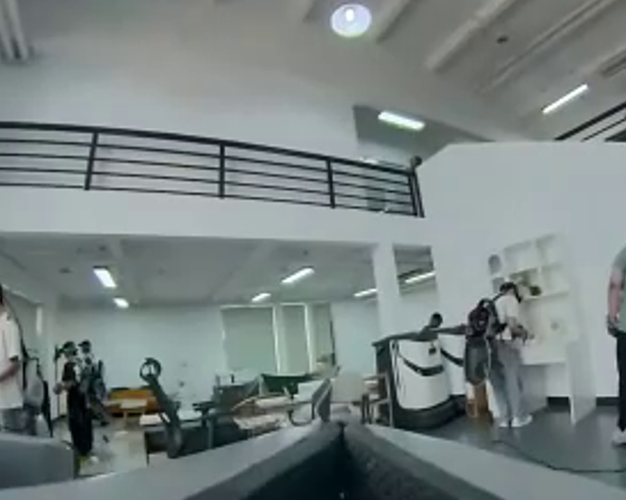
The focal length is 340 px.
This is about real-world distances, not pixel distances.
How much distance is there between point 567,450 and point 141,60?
631.1 centimetres

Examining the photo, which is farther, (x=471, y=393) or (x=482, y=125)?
(x=482, y=125)

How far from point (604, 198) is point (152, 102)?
5.372 m

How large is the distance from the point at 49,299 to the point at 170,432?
6030 millimetres

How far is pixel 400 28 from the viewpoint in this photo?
18.231 feet

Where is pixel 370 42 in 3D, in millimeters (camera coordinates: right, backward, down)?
(1003, -5860, -3878)

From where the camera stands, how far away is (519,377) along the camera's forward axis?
2903 millimetres

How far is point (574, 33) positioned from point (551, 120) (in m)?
2.523

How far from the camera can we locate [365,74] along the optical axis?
18.829 feet

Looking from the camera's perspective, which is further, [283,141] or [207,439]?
[283,141]

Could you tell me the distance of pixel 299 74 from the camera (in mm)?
5193

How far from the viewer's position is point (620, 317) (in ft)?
6.544

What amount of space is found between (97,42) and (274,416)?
5.110 m

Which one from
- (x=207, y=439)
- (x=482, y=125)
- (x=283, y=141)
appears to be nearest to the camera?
(x=207, y=439)

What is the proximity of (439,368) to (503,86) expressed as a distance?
6.473 metres

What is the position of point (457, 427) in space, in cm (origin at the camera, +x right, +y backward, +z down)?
(147.9, -316.3, 186.0)

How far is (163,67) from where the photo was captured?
4.315 m

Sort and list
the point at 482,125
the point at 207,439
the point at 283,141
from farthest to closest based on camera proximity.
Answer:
the point at 482,125 > the point at 283,141 > the point at 207,439

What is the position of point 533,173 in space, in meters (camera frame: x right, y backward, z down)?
(2.550, -3.532, -0.921)

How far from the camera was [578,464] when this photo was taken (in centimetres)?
175.9

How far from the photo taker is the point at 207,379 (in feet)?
24.253

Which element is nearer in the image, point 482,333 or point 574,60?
point 482,333

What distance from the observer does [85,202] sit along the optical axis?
3380 mm
